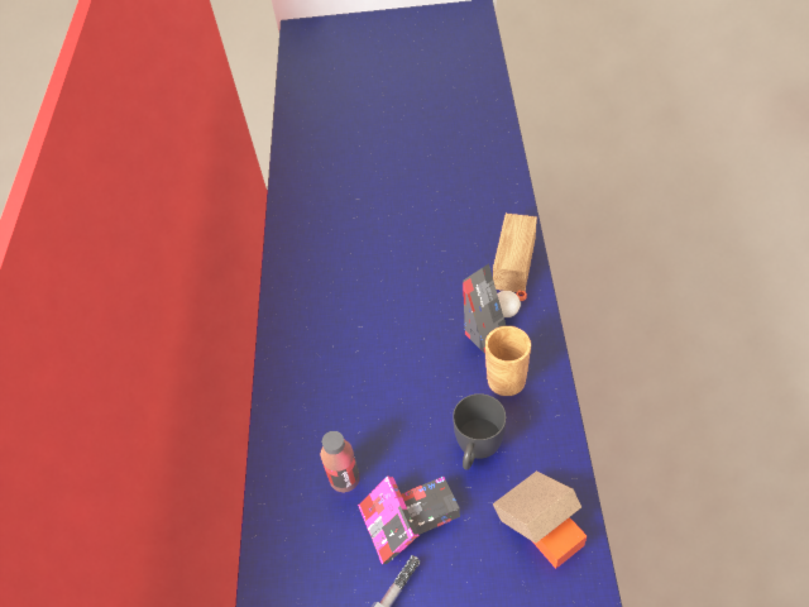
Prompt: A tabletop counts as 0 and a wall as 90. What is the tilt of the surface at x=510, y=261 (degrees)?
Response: 0 deg

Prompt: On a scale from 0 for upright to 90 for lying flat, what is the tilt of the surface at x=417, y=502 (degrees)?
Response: 90 deg

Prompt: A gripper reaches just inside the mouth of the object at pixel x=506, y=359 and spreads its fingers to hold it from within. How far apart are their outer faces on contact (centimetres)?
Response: 5.9 centimetres

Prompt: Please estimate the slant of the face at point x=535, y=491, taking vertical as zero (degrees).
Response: 50 deg

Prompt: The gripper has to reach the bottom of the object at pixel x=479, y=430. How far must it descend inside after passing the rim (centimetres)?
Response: 6.3 centimetres

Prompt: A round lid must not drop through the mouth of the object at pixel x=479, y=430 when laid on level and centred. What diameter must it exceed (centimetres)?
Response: 7.4 centimetres

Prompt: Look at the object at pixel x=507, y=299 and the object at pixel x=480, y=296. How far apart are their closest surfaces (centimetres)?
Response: 0.8 centimetres

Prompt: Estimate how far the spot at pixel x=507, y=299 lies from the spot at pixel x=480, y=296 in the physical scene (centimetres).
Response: 7.9 centimetres

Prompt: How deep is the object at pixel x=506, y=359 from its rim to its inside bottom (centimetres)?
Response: 9.6 centimetres

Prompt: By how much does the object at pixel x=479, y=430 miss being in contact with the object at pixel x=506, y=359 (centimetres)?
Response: 4.2 centimetres

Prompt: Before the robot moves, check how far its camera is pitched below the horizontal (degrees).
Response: 52 deg

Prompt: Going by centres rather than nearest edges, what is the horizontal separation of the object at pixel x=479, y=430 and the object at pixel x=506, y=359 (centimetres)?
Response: 11.4 centimetres

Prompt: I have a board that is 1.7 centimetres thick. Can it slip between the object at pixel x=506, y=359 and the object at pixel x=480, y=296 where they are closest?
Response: yes

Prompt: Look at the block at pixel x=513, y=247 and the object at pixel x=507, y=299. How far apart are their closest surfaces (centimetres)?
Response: 2.3 centimetres

